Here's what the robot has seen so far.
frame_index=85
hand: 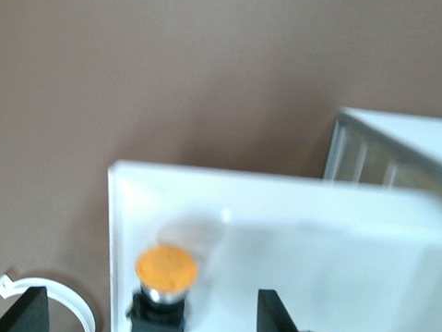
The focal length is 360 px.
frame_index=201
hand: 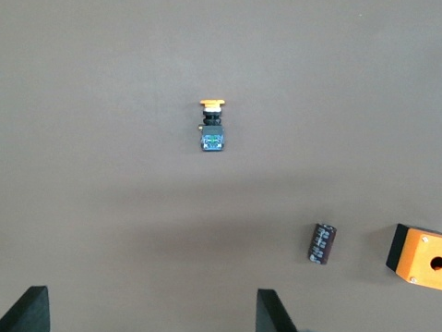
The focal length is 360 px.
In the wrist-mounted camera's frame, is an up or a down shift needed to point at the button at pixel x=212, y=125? Up
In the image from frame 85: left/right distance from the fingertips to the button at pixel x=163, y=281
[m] 0.002 metres right
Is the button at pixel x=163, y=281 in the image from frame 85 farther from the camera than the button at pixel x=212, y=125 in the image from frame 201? No
